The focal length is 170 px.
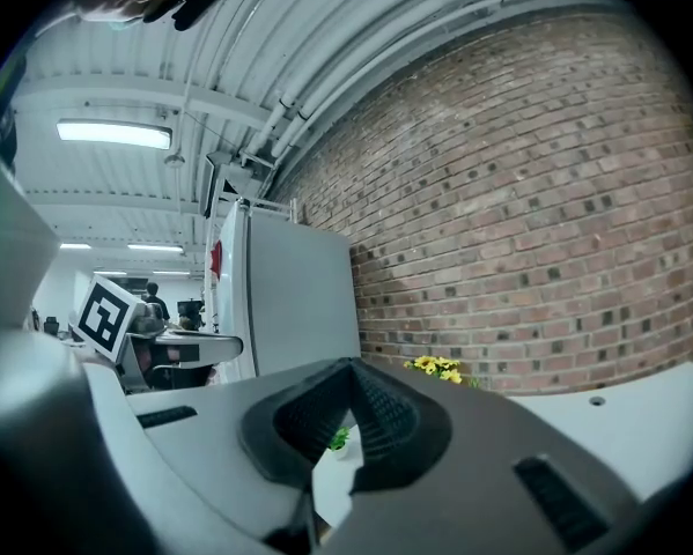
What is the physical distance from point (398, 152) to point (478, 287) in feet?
2.348

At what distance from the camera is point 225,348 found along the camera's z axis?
0.176 meters

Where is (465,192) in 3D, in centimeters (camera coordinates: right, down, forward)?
(43.8, -31.5, 53.3)

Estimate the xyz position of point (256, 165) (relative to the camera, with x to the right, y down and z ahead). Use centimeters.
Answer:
(-94.5, -115.9, 153.5)

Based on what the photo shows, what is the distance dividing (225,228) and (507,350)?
1.103m

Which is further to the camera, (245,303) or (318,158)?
(318,158)

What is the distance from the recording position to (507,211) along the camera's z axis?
43.5 cm

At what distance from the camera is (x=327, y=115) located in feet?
3.605

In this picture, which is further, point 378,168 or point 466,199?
point 378,168

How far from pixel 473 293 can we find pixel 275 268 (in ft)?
2.250

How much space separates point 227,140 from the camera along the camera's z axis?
4.415ft

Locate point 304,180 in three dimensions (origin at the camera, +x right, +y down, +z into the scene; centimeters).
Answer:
(-35.6, -81.7, 135.7)

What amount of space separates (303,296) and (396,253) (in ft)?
1.413

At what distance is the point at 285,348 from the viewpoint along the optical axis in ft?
1.783

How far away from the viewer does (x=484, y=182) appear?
0.482 meters

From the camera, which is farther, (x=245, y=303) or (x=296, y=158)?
(x=296, y=158)

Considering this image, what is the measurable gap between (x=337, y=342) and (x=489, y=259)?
656mm

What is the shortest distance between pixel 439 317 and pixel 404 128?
91.0 centimetres

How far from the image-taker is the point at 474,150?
487 mm

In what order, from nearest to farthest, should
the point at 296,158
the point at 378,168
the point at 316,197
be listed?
the point at 378,168
the point at 316,197
the point at 296,158

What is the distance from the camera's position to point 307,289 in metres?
0.653

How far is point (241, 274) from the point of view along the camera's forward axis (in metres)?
0.486

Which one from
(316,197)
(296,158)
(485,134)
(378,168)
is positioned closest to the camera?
(485,134)
